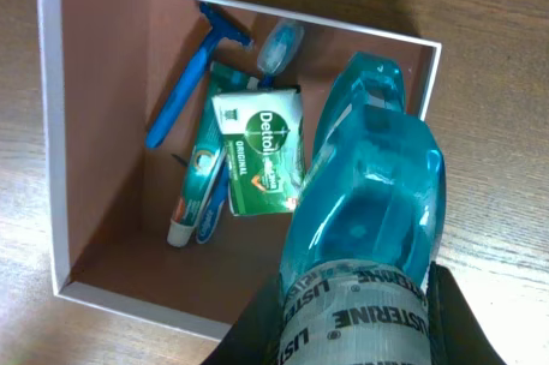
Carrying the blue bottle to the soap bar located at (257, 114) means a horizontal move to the left in the frame.
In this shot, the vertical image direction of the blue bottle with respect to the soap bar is down.
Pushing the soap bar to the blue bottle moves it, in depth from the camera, closer
